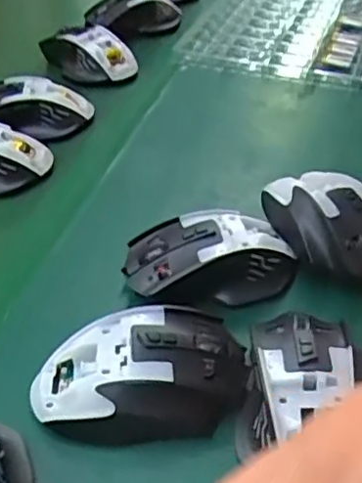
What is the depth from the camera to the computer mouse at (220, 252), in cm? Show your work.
Edges: (127, 252), (297, 261)
True size across the line of sight ≈ 11.3 cm
Size in the image = √((297 - 127)² + (261 - 252)²) = 170 px
Focal length ≈ 650 px
Distance = focal length × true size / size in the image = 650 × 11.3 / 170 = 43.2 cm
